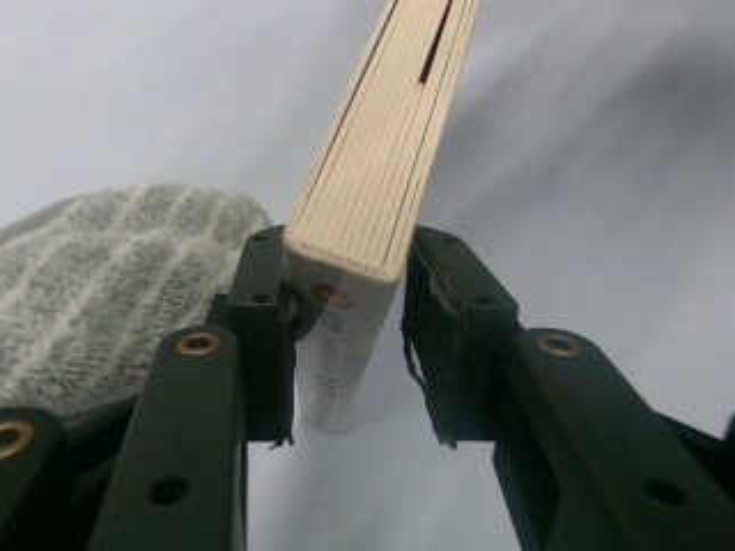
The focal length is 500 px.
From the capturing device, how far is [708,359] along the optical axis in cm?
20.0

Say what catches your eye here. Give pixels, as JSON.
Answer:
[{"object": "towel", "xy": [5, 299]}]

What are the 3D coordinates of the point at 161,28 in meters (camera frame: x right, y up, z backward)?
(-0.110, 0.133, -0.256)

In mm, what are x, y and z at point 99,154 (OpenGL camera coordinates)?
(-123, 56, -217)

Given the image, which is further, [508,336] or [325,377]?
[325,377]

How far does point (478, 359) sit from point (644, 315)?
15.4 centimetres

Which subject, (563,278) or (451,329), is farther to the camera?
(563,278)

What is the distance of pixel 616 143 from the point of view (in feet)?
0.800

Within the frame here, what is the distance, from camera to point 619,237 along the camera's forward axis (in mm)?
221

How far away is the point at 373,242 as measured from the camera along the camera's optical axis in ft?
0.259

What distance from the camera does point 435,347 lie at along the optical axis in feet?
0.292

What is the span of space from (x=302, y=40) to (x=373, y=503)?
0.734 feet

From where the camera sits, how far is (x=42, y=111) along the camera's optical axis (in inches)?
8.86

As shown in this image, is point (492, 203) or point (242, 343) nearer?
point (242, 343)

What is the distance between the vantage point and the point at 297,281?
0.275 ft

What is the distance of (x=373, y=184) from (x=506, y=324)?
3.1cm

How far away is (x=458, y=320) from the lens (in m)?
0.081

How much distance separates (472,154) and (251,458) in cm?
16.1
